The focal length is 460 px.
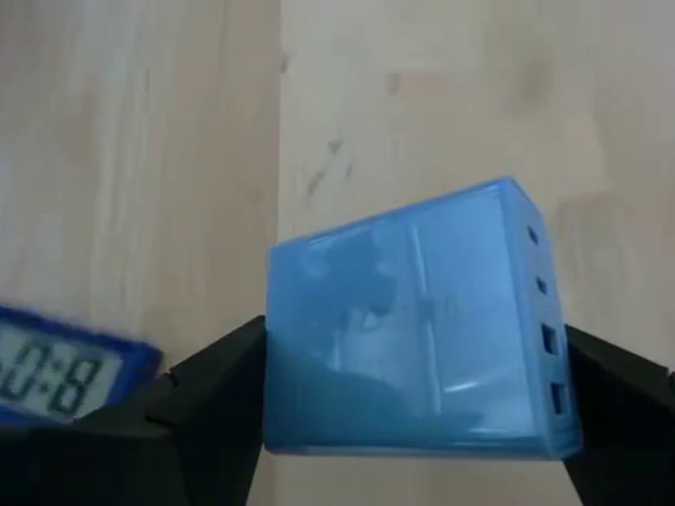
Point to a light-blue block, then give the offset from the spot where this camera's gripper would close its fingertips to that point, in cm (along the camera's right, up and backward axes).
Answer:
[411,331], offset (-0.2, 0.6, 2.9)

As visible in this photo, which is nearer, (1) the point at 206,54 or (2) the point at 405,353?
(2) the point at 405,353

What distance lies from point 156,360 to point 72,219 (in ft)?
0.213

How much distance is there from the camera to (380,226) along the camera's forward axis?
8.8 centimetres

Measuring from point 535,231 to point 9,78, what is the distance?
0.728ft

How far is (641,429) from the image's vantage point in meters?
0.064

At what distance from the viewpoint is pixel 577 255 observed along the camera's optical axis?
16.6 centimetres

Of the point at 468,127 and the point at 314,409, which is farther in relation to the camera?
the point at 468,127

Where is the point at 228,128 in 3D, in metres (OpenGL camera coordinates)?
(-0.044, 0.051, -0.188)

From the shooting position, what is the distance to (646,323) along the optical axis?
0.513 feet

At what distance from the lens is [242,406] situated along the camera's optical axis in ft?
0.262

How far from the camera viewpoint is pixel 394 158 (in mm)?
182

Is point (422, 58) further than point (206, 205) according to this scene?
Yes

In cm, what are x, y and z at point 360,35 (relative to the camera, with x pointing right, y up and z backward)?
(1.1, 9.9, -20.7)

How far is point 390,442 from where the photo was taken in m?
0.075

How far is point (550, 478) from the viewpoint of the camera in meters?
0.139

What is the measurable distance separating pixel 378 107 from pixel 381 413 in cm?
14.6

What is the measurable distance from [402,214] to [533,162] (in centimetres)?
12.0
